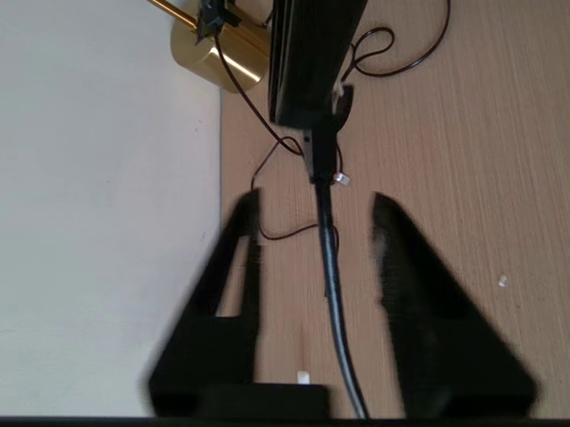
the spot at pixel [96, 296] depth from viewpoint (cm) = 44.4
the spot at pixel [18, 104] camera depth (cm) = 41.4
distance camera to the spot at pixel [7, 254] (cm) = 38.1
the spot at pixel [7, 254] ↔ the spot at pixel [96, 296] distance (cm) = 10.2
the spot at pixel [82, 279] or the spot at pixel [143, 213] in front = spot at pixel [82, 279]
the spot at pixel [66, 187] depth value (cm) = 43.8
